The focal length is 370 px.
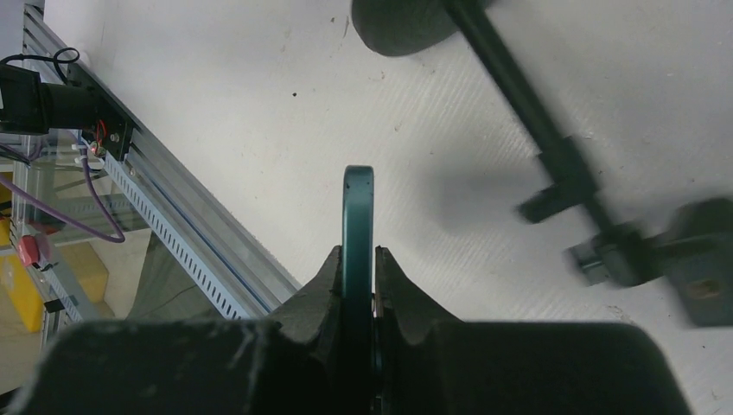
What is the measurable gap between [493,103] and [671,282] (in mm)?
152

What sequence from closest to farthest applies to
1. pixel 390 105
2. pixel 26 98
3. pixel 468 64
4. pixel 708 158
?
pixel 708 158
pixel 468 64
pixel 390 105
pixel 26 98

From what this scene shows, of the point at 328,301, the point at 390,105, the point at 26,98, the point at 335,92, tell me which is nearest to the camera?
the point at 328,301

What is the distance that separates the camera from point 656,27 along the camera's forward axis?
8.04 inches

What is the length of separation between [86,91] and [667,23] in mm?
675

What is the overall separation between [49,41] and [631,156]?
0.856 m

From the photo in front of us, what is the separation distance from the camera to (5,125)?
1.504ft

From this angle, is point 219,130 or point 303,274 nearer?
point 303,274

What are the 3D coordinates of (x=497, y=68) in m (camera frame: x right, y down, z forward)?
(0.088, -0.096, 0.251)

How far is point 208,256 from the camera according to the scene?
0.465 meters

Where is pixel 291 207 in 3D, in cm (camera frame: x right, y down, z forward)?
(-7.5, -0.4, 37.3)

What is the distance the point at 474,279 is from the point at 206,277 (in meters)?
0.347

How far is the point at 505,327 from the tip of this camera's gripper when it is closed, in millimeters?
116

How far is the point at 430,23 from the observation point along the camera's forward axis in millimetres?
272

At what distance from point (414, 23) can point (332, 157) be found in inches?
5.05

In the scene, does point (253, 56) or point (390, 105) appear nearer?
point (390, 105)

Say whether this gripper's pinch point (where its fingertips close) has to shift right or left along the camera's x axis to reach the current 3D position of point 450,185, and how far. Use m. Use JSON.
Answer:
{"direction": "right", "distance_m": 0.064}

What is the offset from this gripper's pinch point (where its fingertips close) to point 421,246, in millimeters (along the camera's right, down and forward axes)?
(45, 11, 152)

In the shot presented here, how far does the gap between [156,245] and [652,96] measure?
623 mm

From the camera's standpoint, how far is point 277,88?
0.363 m

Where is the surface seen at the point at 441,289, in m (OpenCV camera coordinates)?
(0.059, 0.062, 0.296)

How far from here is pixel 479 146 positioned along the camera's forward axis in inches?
10.46

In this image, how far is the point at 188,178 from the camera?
0.468m

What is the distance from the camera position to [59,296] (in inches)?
30.47

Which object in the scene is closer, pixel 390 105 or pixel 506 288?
pixel 506 288

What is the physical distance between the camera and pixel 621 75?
21.5 centimetres

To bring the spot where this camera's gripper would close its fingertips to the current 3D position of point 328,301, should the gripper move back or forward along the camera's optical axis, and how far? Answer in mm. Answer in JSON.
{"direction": "back", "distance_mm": 60}
